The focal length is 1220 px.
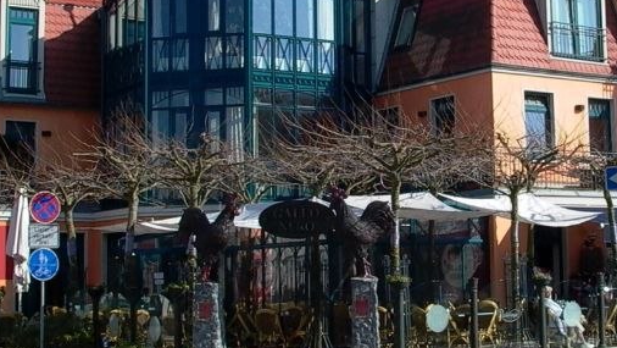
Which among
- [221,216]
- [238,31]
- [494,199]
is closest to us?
[221,216]

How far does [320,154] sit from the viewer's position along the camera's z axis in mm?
24703

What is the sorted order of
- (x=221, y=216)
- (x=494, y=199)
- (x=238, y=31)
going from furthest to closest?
1. (x=238, y=31)
2. (x=494, y=199)
3. (x=221, y=216)

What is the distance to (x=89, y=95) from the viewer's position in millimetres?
33592

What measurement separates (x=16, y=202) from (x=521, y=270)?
9.18 metres

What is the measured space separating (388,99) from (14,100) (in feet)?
32.4

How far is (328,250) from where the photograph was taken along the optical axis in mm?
20140

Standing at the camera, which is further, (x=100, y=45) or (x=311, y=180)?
(x=100, y=45)

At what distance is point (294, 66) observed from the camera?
3040cm

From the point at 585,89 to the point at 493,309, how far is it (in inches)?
434

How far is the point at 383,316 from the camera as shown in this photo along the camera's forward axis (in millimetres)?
19294

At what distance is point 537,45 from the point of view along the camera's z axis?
95.5 ft

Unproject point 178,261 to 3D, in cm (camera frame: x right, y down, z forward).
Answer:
(-217, 147, 2069)

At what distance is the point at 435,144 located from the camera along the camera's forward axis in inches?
904

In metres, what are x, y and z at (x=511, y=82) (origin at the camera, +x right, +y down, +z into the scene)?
(4.75, -2.14, 28.16)

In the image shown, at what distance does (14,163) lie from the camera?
31.9 m

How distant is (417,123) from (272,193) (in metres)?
4.04

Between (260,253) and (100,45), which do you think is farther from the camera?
(100,45)

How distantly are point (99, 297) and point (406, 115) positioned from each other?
1235 centimetres

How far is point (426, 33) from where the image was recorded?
30675 millimetres

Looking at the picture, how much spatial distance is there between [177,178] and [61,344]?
243 inches

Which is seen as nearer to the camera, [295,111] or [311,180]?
[311,180]

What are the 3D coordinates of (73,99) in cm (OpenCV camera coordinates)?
(-631, -201, 3328)
